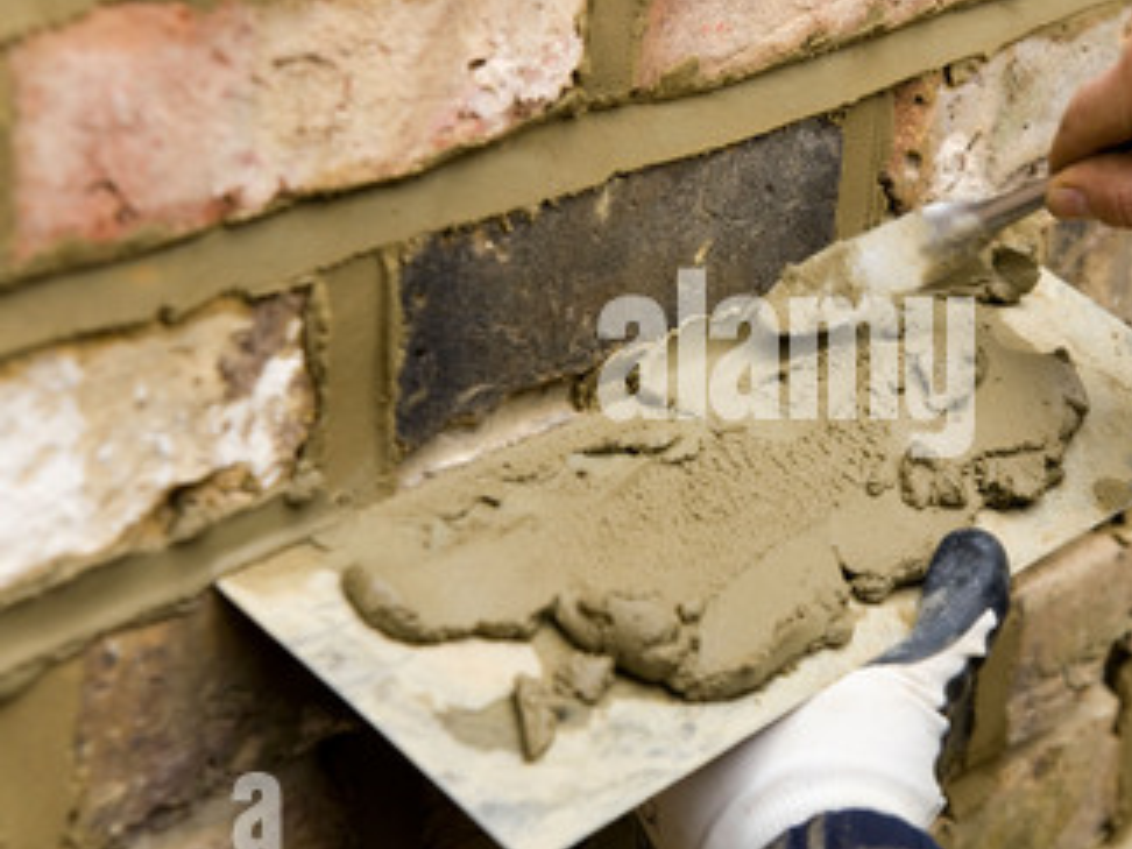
Please tell me the depth of the weathered brick at (291, 85) as seen from the camera. Reply in plain English.
Answer:
From the viewpoint of this photo, the weathered brick at (291, 85) is 39.1 in away.
How far does the weathered brick at (291, 85) extend at its longest? Reply in plain English.
Answer:
The maximum extent of the weathered brick at (291, 85) is roughly 7.9 in.
